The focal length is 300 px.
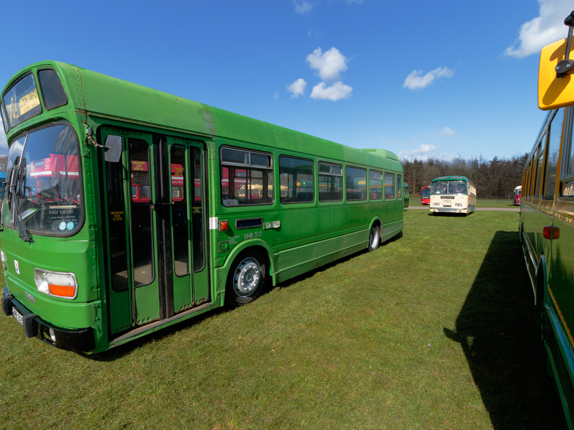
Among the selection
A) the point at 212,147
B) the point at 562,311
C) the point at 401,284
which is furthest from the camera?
the point at 401,284

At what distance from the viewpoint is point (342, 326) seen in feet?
13.9

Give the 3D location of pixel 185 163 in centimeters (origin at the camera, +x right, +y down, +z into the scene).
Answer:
(-133, -67, 394)

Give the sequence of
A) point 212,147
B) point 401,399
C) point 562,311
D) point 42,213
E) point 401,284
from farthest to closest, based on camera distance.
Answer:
point 401,284 → point 212,147 → point 42,213 → point 401,399 → point 562,311

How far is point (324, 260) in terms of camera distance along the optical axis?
22.3 feet

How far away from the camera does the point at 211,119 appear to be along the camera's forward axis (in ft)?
13.9

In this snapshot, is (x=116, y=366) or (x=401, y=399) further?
(x=116, y=366)

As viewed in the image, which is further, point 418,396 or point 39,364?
point 39,364

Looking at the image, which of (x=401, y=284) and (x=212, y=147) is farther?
(x=401, y=284)

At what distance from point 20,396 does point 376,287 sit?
17.2ft

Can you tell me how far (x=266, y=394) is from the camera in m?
2.88

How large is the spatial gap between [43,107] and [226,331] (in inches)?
131

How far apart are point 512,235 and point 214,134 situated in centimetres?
1405

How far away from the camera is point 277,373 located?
3.20 metres

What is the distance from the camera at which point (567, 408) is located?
1914mm

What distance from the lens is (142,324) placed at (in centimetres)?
360

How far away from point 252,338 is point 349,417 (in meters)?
1.66

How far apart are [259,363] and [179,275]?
152cm

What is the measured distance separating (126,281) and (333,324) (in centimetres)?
277

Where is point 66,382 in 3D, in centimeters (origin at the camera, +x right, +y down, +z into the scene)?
(-221, 169, 304)

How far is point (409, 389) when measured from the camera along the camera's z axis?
2909 millimetres

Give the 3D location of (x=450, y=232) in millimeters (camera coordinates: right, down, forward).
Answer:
(7359, 794, 13271)

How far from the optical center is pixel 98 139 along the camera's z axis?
318cm
